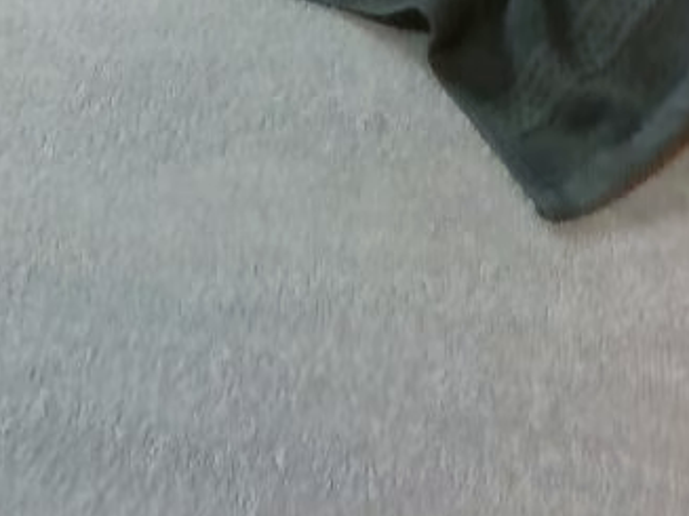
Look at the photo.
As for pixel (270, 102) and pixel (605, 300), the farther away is pixel (270, 102).
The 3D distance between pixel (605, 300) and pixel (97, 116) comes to 9.4 inches.
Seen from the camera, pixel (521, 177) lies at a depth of 20.4 inches.
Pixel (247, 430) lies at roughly 18.5 inches from the camera.
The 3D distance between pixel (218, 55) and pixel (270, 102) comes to 1.6 inches.
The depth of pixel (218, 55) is 23.0 inches.
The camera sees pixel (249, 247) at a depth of 20.4 inches.
